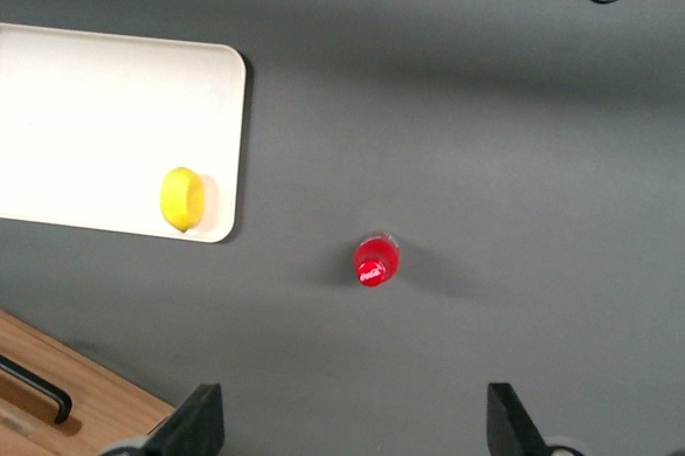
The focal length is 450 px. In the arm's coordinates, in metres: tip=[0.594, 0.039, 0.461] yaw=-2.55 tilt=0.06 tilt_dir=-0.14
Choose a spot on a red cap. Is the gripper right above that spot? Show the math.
Red cap: at (376, 256)
Going straight down, the gripper lands at: (383, 265)
Gap right in the picture ~ -0.006 m
Gap up in the picture ~ 0.007 m
Picture right, in the arm's axes = (cos(yaw), sin(yaw)) = (cos(-2.55), sin(-2.55)) = (-0.830, -0.558)
Picture up, in the arm's axes = (-sin(yaw), cos(yaw)) = (0.558, -0.830)
Move = gap right * picture right + gap up * picture up = -0.006 * (-0.830, -0.558) + 0.007 * (0.558, -0.830) = (0.009, -0.002) m
Target = tip + move = (0.594, 0.039) + (0.009, -0.002) = (0.603, 0.037) m
Distance to move = sqrt(0.009**2 + (-0.002)**2) = 0.009 m
Lined up (within 0.02 m)? 0.009 < 0.02, so yes
